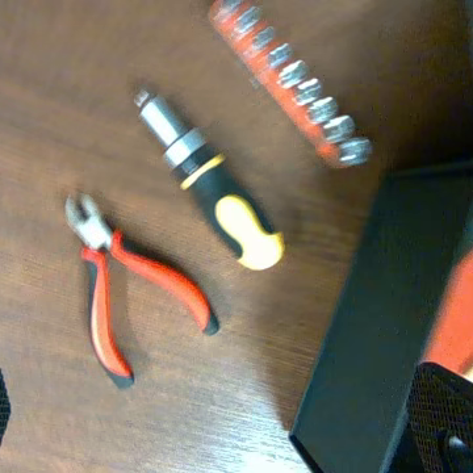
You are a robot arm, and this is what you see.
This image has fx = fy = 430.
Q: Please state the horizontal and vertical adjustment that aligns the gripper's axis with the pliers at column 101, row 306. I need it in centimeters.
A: left by 5.9 cm, then down by 6.4 cm
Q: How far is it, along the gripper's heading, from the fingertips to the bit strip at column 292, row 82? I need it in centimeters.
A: ~18.0 cm
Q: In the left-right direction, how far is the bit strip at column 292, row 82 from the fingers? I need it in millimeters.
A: right by 46 mm
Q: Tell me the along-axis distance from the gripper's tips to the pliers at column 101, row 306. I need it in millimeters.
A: ~121 mm
